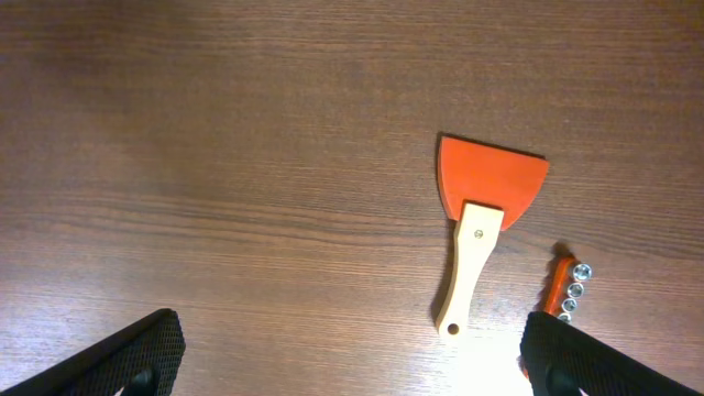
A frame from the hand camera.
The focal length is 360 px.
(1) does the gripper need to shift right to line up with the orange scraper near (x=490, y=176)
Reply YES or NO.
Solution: YES
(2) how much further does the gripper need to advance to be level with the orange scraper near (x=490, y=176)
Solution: Estimated 0.224m.
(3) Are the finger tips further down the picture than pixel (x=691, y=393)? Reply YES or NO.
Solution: NO.
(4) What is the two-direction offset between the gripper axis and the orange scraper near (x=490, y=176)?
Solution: The gripper should go 0.124m right and 0.044m down.
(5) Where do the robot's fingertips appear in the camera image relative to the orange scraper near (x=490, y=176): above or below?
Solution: The robot's fingertips appear below the orange scraper near (x=490, y=176) in the camera image.
